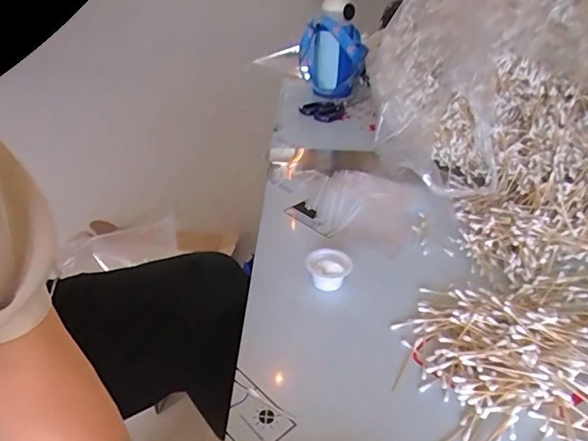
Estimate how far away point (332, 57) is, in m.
1.07
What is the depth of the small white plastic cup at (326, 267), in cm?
57.2
